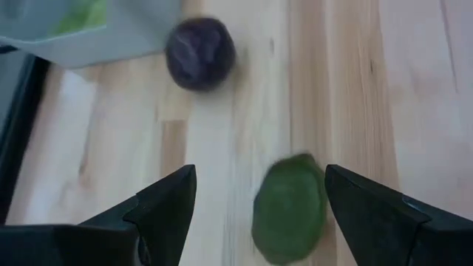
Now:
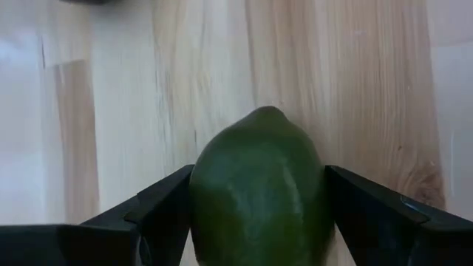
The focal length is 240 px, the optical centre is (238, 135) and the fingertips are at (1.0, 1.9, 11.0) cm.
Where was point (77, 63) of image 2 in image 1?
[178, 121]
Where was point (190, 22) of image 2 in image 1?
[255, 107]
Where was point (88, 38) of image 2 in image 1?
[189, 108]
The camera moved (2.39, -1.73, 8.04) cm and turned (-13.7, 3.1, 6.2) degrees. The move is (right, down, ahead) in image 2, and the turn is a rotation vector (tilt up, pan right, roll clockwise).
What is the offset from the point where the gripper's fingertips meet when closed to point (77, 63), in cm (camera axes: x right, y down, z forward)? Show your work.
In image 1: (178, 121)
Lens distortion: small
Corrected for the turn = (178, 121) rotated by (13.7, -3.1, -6.2) degrees = (157, 69)
Parallax in x = 157 - 77 = 80 px
Pixels from centre = 157 - 238 = -81 px
Depth = (focal length * move right - pixels from centre * move ahead) / parallax = (240 * 2.39 - (-81) * 8.04) / 80 = (573.6 - (-651.24)) / 80 = 1224.84 / 80 = 15.3 cm
Right of the camera ≈ -10.5 cm
Down from the camera ≈ -4.6 cm
From the fingertips = (right, down, depth) - fingertips = (-10.5, -4.6, 15.3) - (1.0, 1.9, 11.0) = (-11.5, -6.5, 4.3) cm
If I closed now, would that point be between the fingertips? no
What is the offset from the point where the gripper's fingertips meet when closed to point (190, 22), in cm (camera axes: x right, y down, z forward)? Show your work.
In image 1: (255, 107)
Lens distortion: small
Corrected for the turn = (255, 107) rotated by (13.7, -3.1, -6.2) degrees = (236, 45)
Parallax in x = 236 - 190 = 46 px
Pixels from centre = 236 - 238 = -2 px
Depth = (focal length * move right - pixels from centre * move ahead) / parallax = (240 * 2.39 - (-2) * 8.04) / 46 = (573.6 - (-16.08)) / 46 = 589.68 / 46 = 12.8 cm
Right of the camera = (x - centre x) * depth / focal length = (190 - 238) * 12.8 / 240 = -2.6 cm
Down from the camera = (y - centre y) * depth / focal length = (22 - 135) * 12.8 / 240 = -6.0 cm
From the fingertips = (right, down, depth) - fingertips = (-2.6, -6.0, 12.8) - (1.0, 1.9, 11.0) = (-3.6, -7.9, 1.8) cm
If I closed now, would that point be between the fingertips? no
